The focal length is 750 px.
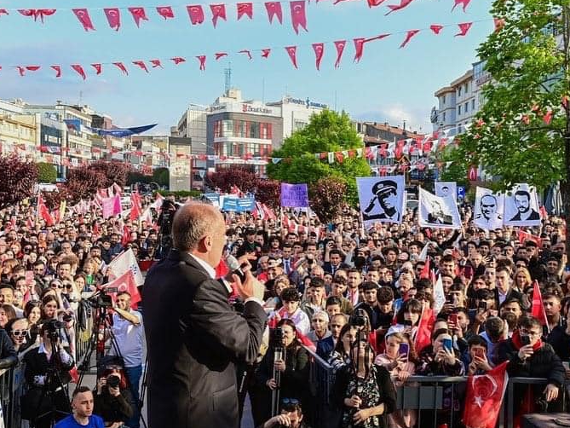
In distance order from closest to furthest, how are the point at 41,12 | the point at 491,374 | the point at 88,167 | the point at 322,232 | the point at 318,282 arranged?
1. the point at 491,374
2. the point at 318,282
3. the point at 41,12
4. the point at 322,232
5. the point at 88,167

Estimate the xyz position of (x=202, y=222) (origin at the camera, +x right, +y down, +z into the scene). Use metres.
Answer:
(-0.35, 0.04, 3.12)

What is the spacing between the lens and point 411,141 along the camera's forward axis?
25.9 meters

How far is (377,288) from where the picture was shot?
9.17 m

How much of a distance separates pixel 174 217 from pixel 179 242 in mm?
143

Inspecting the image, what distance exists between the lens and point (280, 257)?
14454 mm

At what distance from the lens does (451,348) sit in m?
6.46

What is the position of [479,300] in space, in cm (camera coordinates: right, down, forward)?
(220, 98, 858)

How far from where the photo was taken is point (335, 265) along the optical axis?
13.3m

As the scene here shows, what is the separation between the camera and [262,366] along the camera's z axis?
6.84 m

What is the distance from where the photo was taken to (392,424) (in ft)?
19.2

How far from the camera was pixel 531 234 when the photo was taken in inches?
774

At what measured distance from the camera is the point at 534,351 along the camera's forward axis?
235 inches

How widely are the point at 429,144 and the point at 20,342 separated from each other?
1970 cm

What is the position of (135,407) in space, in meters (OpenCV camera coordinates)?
(-1.39, 1.81, 6.99)

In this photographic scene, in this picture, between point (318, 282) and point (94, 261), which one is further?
point (94, 261)

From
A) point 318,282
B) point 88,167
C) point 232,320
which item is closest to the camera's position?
point 232,320

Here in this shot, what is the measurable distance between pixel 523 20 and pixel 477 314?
20.1 ft

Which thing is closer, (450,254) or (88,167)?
(450,254)

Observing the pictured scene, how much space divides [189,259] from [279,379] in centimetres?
345

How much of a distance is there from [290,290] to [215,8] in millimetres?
9342

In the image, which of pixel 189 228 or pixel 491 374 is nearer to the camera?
pixel 189 228

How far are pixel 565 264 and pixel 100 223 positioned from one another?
1592 cm
